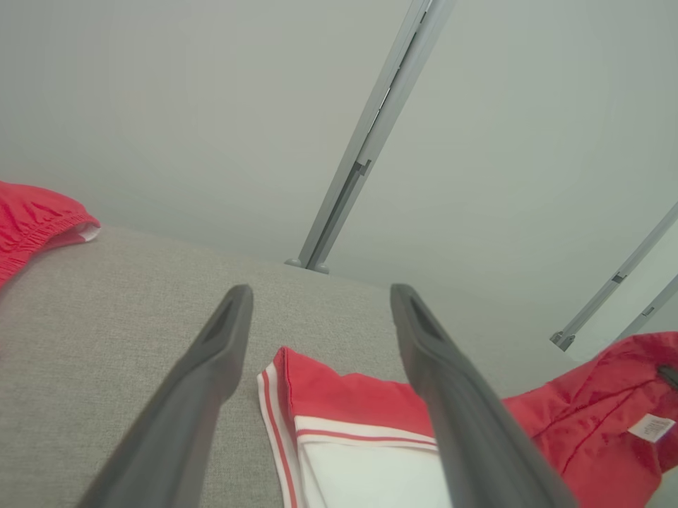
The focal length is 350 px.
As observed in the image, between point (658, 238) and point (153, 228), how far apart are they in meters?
1.443

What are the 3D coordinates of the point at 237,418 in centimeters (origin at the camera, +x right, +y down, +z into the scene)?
(-6.7, 11.0, 22.3)

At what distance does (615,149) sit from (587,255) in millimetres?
329

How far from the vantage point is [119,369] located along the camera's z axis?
21.8 cm

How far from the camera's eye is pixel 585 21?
70.2 centimetres

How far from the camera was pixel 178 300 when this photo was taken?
0.301 metres

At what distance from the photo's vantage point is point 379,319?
0.426 metres

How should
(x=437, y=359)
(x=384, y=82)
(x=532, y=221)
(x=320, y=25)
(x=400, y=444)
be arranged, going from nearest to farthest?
(x=437, y=359)
(x=400, y=444)
(x=320, y=25)
(x=384, y=82)
(x=532, y=221)

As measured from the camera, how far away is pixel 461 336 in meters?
0.487

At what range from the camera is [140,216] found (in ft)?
2.118

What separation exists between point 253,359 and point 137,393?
0.088m

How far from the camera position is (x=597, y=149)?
0.876m

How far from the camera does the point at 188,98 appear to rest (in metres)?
0.573

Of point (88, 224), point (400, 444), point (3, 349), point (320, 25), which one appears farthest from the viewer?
point (320, 25)

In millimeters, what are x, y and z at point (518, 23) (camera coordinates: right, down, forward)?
(339, -437, 670)

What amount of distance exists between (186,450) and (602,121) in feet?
3.538

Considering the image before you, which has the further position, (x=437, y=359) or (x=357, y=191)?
(x=357, y=191)

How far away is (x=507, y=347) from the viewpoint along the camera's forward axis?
0.528 m

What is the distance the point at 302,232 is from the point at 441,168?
0.337m

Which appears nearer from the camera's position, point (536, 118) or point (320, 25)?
point (320, 25)

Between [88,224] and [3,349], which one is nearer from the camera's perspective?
[3,349]

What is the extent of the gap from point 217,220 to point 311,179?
0.206 m

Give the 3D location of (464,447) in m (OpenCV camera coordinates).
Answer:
(0.022, 0.034, 0.059)
